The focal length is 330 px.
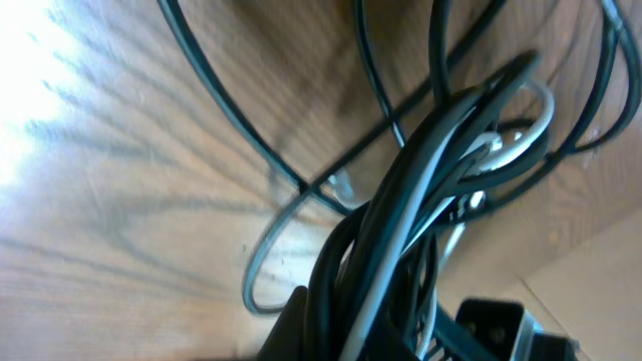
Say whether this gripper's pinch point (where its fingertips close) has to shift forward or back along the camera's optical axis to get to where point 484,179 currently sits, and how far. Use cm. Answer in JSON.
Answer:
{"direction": "forward", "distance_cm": 1.9}

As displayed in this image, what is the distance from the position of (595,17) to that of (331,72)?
16.4 centimetres

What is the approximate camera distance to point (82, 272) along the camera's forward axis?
0.167 m

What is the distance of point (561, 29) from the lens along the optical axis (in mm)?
179

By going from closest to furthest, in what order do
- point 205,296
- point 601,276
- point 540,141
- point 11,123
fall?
point 11,123, point 540,141, point 205,296, point 601,276

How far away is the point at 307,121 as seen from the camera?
6.11 inches

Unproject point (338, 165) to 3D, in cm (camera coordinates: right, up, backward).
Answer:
(0.9, 0.9, -18.9)

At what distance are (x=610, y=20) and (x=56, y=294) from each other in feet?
1.144

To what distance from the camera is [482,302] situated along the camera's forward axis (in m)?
0.198

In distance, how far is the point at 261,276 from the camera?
24.7 centimetres

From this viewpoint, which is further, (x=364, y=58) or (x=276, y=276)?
(x=276, y=276)

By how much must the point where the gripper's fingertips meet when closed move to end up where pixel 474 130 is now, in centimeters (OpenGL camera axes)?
(4.9, 5.0, -0.7)

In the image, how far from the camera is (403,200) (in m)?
0.083

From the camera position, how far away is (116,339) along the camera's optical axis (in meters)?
0.229

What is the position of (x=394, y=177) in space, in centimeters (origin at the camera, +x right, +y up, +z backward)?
(1.9, 0.1, -8.6)

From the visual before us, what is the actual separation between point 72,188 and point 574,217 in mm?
610

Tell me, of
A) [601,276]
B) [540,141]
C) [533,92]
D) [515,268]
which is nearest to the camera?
[540,141]

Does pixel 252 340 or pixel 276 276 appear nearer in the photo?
pixel 276 276

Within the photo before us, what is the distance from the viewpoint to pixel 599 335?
0.609m

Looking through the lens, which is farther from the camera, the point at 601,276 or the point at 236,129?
the point at 601,276

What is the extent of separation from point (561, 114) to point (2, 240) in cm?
34.8

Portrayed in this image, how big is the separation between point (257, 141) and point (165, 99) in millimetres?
44

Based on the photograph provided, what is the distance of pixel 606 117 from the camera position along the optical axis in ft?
0.937

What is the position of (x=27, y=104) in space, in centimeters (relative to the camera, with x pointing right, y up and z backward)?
(-9.4, 2.5, -10.3)

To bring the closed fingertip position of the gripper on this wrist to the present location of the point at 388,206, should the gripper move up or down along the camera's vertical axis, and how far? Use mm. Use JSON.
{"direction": "up", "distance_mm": 28}

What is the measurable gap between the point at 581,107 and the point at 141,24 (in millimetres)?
304

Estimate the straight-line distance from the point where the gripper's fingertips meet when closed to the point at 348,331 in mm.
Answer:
30
